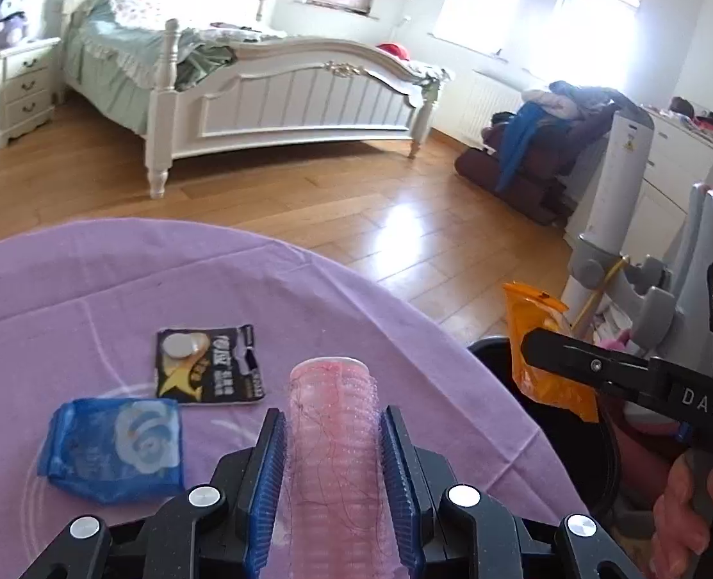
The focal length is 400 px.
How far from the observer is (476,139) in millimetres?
3173

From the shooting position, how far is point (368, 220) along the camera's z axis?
1.690 metres

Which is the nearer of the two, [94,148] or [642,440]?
[642,440]

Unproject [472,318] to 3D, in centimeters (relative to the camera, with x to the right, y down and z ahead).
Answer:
(40.6, 9.4, 134.5)

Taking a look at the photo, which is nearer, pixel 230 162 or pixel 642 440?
pixel 642 440

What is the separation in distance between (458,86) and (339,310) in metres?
3.535

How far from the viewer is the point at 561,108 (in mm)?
2100

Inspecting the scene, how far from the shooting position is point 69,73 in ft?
6.279

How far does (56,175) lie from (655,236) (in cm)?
298.0

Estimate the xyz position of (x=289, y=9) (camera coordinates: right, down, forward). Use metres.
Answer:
(-0.596, -2.808, 3.187)

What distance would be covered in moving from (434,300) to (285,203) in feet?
2.377

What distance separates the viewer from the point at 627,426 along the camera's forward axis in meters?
0.507

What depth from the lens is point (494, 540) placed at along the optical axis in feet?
0.198

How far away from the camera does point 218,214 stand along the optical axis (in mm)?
1406

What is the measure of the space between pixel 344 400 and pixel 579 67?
3513 millimetres

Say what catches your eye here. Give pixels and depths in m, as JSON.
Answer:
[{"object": "bin", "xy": [574, 452], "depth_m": 0.479}, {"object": "blue wrapper", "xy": [112, 452], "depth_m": 0.147}, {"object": "white bed", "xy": [261, 87], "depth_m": 1.489}, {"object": "orange packet", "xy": [542, 310], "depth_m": 0.188}, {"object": "pink hair roller", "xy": [334, 477], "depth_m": 0.096}, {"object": "black packet", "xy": [209, 366], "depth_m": 0.222}]

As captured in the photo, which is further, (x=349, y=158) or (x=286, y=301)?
(x=349, y=158)

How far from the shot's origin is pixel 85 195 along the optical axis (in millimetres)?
1298
